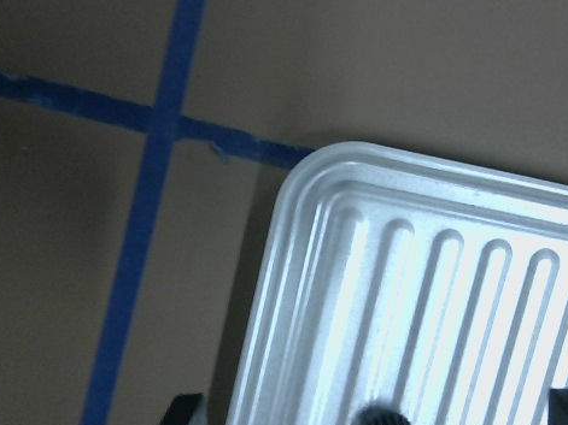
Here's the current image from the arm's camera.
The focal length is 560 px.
[request] How far must the end effector move forward until its tips are level with the ribbed metal tray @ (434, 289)?
(a) 283 mm (b) 590 mm (c) 65 mm (d) 136 mm
[reply] (c) 65 mm
[request] Tell me which way, left or right, the TCP should go for the ribbed metal tray.
(a) right (b) left
[reply] (a) right
